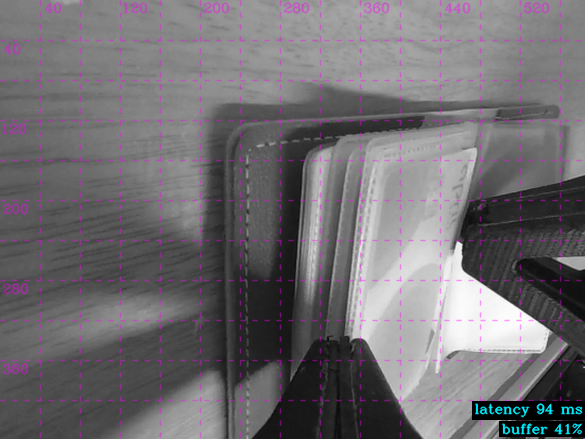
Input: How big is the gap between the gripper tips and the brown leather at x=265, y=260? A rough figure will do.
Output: Around 3 centimeters, I'd say.
